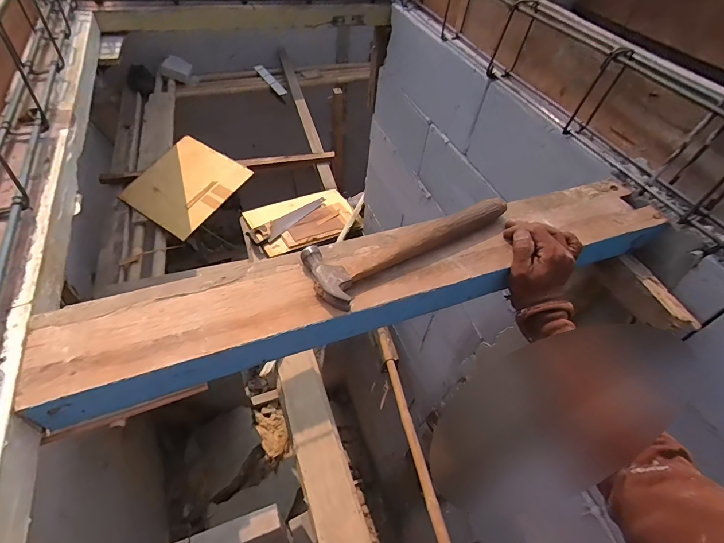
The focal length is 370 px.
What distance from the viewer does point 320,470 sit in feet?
4.064

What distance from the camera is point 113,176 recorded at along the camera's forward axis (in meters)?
2.129

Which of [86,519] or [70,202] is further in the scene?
[86,519]

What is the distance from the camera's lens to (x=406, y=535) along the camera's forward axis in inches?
87.19

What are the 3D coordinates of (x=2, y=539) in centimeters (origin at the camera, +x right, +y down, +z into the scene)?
(-28.0, 20.8, 29.0)

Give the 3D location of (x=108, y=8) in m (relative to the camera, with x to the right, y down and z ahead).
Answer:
(-0.667, -0.691, 0.980)

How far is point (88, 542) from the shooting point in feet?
4.502

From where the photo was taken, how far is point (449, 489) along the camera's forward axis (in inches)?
63.13

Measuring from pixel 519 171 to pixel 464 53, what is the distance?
1.106 ft

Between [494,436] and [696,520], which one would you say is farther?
[494,436]

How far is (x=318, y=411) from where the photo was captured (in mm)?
1360

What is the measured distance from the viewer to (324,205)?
6.659 ft

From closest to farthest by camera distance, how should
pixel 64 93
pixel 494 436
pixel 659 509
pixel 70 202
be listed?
pixel 659 509, pixel 70 202, pixel 64 93, pixel 494 436

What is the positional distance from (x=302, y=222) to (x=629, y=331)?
59.29 inches

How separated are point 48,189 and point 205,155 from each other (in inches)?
71.82

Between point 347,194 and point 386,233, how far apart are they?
72.05 inches

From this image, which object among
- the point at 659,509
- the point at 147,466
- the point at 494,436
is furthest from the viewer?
the point at 147,466

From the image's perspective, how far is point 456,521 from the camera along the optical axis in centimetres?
159.0

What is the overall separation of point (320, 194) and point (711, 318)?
1.814m

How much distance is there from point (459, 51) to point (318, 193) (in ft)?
4.199

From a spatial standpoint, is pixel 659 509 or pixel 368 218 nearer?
pixel 659 509

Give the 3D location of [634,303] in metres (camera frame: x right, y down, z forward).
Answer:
(0.420, 0.050, 0.576)

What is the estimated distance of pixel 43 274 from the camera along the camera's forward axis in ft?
1.432
